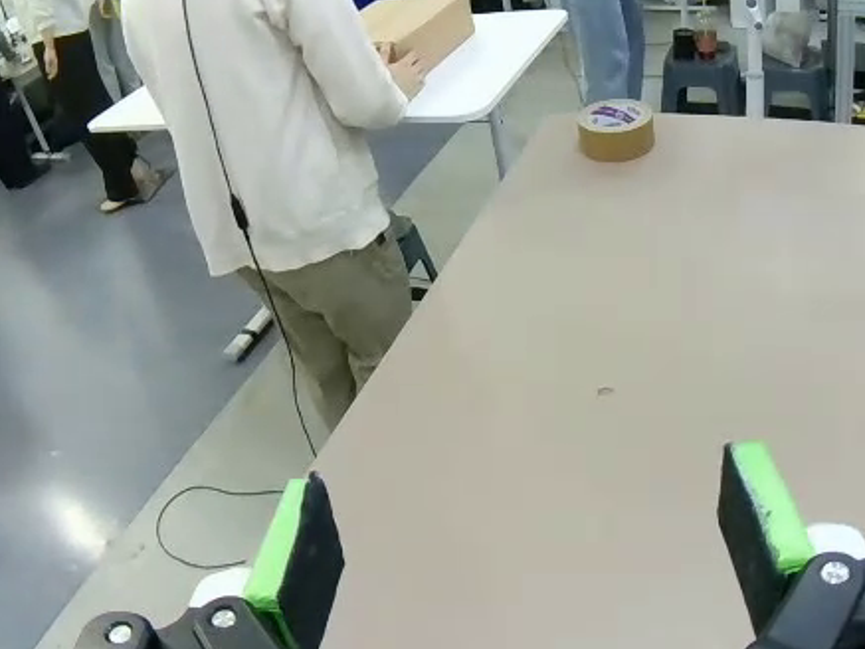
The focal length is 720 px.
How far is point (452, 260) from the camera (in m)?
0.873
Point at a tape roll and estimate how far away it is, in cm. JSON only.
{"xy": [614, 129], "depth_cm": 96.7}
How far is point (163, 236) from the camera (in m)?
2.871
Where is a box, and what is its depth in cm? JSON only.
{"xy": [430, 24], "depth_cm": 142.1}
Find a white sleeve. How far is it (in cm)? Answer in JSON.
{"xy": [347, 68], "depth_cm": 95.3}
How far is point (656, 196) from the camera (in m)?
0.907
